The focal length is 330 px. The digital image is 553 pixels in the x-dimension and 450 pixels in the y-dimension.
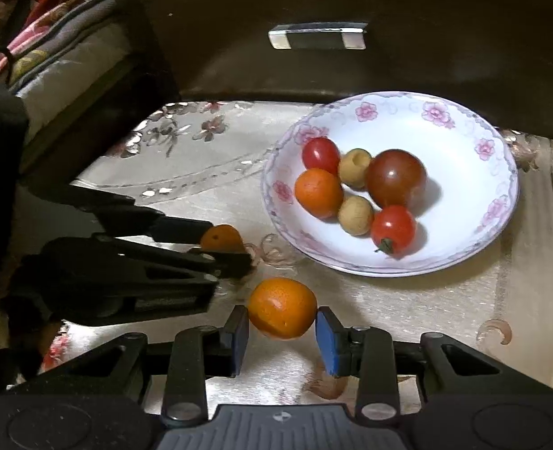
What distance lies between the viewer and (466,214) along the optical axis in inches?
7.71

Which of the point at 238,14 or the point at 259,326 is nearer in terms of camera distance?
the point at 259,326

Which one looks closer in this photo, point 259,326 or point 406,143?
point 259,326

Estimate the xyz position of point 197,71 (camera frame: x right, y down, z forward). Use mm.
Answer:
(-100, -192, 376)

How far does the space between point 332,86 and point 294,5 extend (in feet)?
0.303

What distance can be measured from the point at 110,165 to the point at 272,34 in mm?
248

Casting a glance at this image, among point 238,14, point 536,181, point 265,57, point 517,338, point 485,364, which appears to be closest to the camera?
point 485,364

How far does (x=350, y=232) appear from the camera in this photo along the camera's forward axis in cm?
20.9

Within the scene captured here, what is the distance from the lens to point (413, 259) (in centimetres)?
18.5

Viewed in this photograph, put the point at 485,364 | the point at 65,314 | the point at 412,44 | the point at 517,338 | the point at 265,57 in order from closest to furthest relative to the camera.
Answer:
the point at 485,364
the point at 65,314
the point at 517,338
the point at 412,44
the point at 265,57

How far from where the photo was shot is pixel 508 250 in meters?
0.180

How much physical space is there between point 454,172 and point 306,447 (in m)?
0.233

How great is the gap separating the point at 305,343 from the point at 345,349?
99 mm

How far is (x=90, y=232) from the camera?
0.502 feet

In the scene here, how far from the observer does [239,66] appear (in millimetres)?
343

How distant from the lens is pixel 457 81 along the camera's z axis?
0.774ft

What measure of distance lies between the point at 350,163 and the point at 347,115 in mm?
73

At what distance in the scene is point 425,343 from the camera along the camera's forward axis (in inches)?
3.16

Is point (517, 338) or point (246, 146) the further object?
point (246, 146)

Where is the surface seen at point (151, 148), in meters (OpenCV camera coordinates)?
(-0.153, -0.093, 0.375)

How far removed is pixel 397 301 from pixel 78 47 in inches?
18.17

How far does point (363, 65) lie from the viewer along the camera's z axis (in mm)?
273

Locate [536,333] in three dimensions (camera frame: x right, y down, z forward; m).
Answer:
(0.152, 0.063, 0.141)
